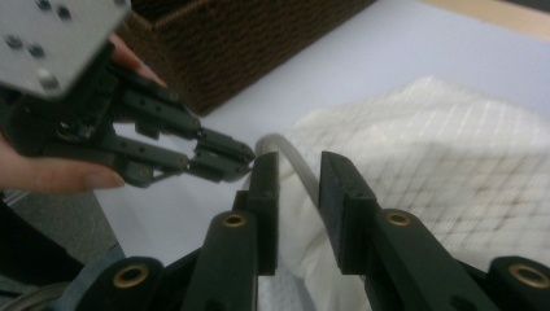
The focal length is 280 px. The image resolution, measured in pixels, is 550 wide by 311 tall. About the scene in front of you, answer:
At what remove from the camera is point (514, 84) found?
0.984ft

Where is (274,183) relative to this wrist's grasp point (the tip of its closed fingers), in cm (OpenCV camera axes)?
(-0.9, 0.2, -3.0)

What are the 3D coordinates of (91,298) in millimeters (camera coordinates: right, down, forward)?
(-33, 26, 50)

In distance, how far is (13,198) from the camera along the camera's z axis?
1.21 metres

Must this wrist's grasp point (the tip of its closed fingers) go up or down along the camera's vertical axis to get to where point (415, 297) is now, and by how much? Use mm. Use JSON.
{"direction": "down", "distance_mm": 17}

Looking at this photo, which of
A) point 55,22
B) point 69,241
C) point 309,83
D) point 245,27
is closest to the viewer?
point 55,22

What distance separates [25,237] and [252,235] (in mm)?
478

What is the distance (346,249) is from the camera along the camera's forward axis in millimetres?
73

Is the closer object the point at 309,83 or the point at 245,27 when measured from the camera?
the point at 245,27

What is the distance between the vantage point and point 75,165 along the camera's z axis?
0.15 metres

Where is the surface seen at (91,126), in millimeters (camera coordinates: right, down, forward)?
(-100, -16, 152)

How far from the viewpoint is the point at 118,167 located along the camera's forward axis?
158 millimetres

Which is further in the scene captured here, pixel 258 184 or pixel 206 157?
pixel 206 157

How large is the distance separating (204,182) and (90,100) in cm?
14.7

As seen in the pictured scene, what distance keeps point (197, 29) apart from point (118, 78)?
124 millimetres

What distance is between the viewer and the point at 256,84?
1.177 ft

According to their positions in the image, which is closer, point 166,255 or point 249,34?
point 166,255

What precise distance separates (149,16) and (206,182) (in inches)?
13.00

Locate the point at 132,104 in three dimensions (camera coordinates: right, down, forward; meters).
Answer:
(-0.088, -0.032, 0.174)

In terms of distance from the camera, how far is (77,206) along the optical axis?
3.729ft

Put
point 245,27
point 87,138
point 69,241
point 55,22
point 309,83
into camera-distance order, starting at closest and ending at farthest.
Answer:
point 55,22 → point 87,138 → point 245,27 → point 309,83 → point 69,241

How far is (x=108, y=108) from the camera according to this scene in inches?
6.34

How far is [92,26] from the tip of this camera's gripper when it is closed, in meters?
0.10

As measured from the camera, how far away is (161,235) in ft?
0.85

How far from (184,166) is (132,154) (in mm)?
30

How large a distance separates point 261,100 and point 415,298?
0.31 m

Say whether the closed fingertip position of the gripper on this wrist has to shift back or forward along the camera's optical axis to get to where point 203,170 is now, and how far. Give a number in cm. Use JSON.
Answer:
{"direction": "forward", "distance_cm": 7.4}
